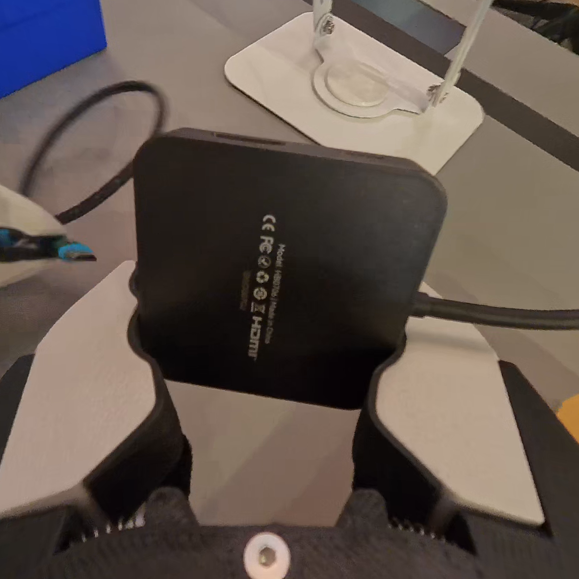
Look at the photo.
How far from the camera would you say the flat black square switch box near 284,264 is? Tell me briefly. Depth: 7.9 cm.
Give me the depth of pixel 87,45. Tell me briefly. Close to 34.8 cm.
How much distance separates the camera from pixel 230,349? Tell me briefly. 9.0 cm or so.
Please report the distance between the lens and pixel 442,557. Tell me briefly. Close to 5.1 cm.
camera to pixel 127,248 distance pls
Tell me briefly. Roughly 27.4 cm.
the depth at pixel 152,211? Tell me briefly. 7.6 cm.
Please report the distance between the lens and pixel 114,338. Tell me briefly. 8.7 cm.
